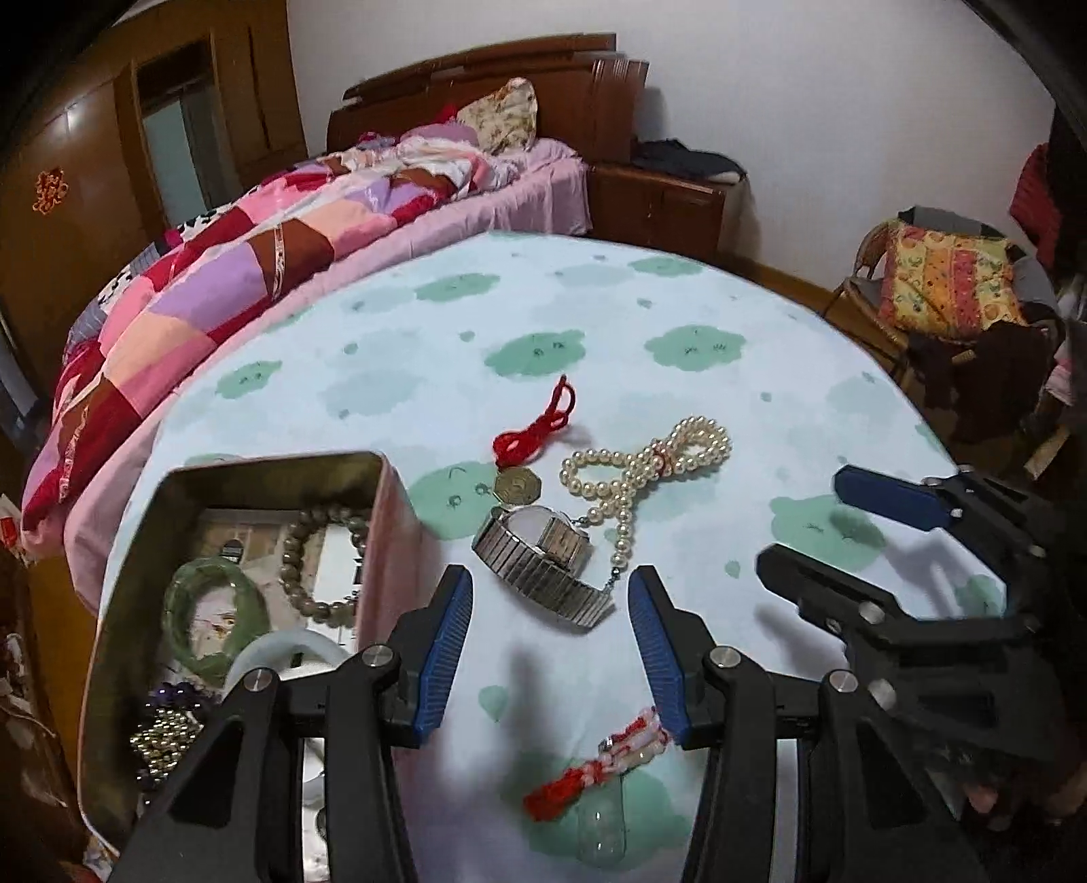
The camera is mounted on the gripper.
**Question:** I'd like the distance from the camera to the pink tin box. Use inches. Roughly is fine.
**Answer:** 6

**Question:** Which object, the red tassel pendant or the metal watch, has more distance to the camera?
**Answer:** metal watch

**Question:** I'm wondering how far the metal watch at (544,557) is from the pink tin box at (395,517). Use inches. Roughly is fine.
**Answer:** 2

